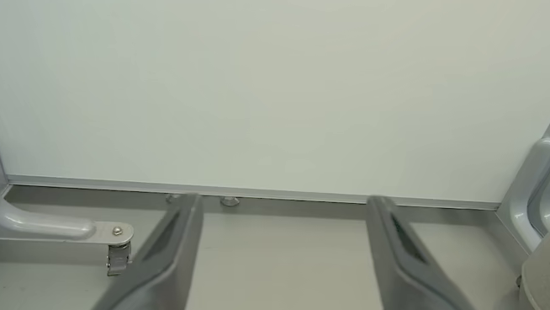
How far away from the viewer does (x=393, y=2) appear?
2.102 ft

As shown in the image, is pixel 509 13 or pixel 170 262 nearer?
pixel 170 262

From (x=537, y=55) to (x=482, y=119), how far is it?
13.0cm

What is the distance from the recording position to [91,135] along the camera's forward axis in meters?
0.70

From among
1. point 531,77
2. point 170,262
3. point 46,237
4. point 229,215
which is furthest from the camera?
point 229,215

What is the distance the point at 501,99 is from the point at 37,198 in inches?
35.10

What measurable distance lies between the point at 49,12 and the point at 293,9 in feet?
1.16

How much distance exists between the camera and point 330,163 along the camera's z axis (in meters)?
0.77

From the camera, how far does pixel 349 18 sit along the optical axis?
64.6cm

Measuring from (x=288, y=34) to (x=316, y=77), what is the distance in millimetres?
82

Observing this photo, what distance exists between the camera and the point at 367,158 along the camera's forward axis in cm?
77.5

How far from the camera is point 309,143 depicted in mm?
747

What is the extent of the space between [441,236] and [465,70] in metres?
0.36

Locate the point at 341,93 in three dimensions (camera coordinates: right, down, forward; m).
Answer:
(0.113, -0.101, 0.704)

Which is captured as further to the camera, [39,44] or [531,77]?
[531,77]

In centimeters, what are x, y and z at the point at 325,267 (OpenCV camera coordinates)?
(9.8, 21.3, 75.4)

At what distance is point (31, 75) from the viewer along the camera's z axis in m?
0.65

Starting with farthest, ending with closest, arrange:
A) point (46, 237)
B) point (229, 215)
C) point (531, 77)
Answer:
point (229, 215)
point (531, 77)
point (46, 237)

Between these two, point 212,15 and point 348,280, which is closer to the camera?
point 212,15

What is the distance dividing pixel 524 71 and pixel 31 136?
0.85 m

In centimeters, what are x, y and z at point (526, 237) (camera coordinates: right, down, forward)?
(49.8, 16.1, 78.2)

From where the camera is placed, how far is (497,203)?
33.87 inches

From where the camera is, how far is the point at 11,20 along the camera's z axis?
0.60m
